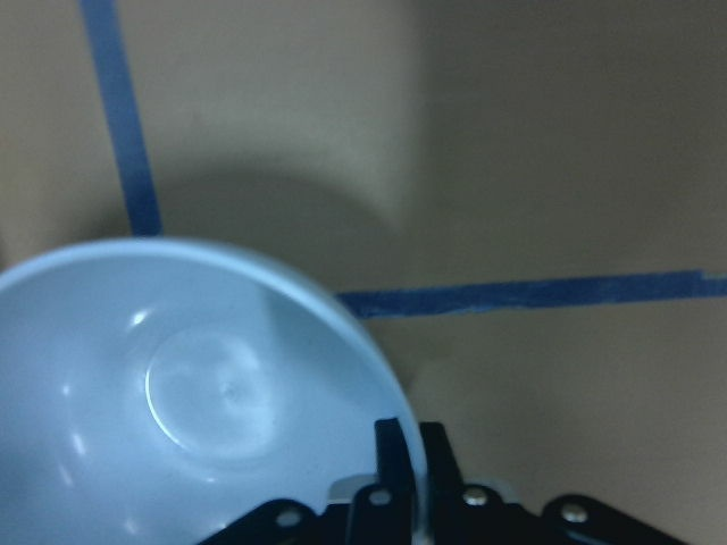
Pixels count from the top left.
> Need depth of the spot at pixel (527, 140) from the camera.
[a] 0.352 metres
[b] 0.165 metres
b
> Need depth of the spot at pixel (281, 231) from the camera.
[a] 0.177 metres
[b] 0.345 metres
a
> Need depth of the spot at pixel (456, 69) from the camera.
[a] 0.514 metres
[b] 0.158 metres
[c] 0.928 metres
[d] 0.285 metres
b
> Need depth of the spot at pixel (585, 317) from the camera.
[a] 0.186 metres
[b] 0.313 metres
[c] 0.885 metres
[d] 0.527 metres
a
> Need depth of the spot at pixel (696, 124) from the camera.
[a] 0.163 metres
[b] 0.096 metres
[c] 0.057 metres
[d] 0.276 metres
a
> Need depth of the spot at pixel (53, 438) from the camera.
[a] 0.173 metres
[b] 0.269 metres
[c] 0.111 metres
a
